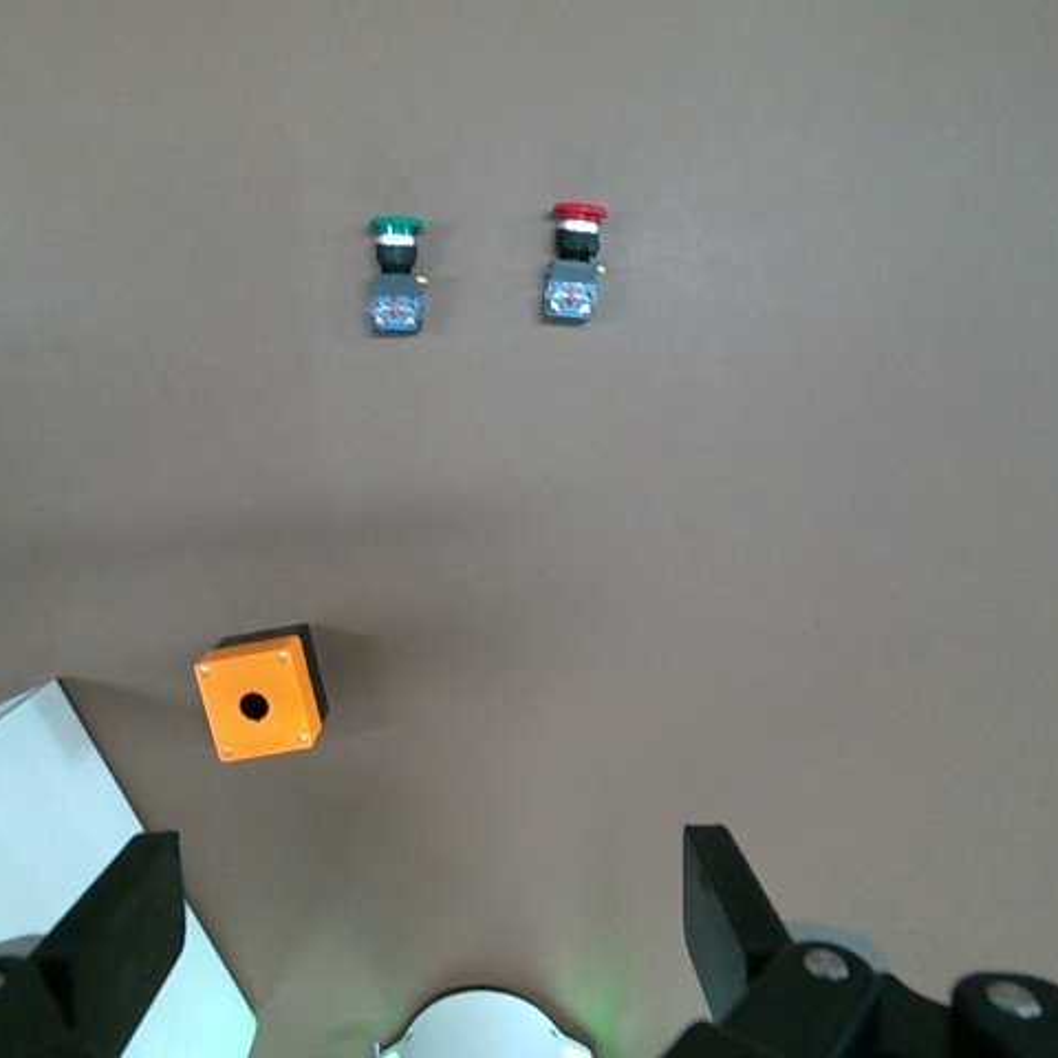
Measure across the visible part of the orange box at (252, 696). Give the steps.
Real size ≈ 8.6 cm
Edges: (205, 708), (321, 681)
Size in the image = √((321 - 205)² + (708 - 681)²) = 119 px
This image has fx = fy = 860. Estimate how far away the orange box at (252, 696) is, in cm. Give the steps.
Depth = focal length · real size / size in the image = 860 · 8.6 / 119 = 62.2 cm
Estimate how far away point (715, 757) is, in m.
0.693
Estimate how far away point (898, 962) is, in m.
0.728
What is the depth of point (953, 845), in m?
0.705
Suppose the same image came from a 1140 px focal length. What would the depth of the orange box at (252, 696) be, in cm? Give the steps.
Depth = focal length · real size / size in the image = 1140 · 8.6 / 119 = 82.4 cm
